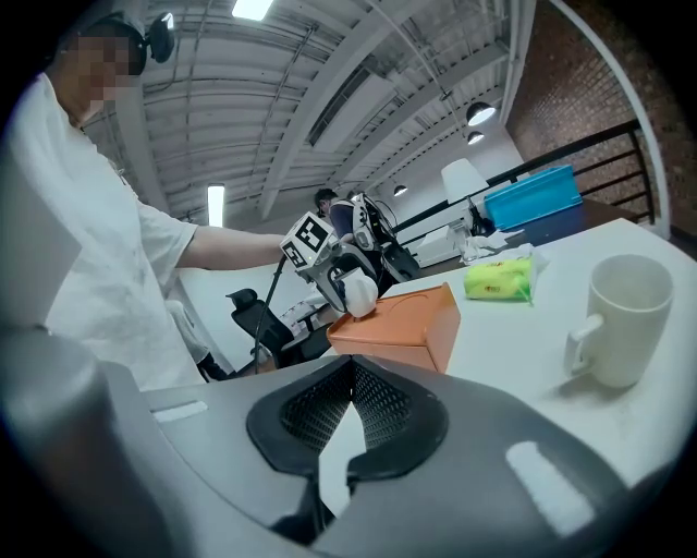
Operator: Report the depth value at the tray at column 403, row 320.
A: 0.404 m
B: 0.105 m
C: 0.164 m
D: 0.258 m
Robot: D
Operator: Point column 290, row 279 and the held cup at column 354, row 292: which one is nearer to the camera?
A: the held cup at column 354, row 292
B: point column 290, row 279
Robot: A
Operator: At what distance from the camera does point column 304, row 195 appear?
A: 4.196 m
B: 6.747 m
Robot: A
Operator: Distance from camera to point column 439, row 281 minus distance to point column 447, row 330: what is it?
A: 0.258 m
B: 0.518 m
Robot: A
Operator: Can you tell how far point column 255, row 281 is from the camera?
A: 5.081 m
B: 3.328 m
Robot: B
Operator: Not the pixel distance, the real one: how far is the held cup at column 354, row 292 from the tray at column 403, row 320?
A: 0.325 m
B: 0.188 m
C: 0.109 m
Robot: C
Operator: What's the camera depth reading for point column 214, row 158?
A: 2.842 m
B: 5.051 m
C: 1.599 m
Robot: C
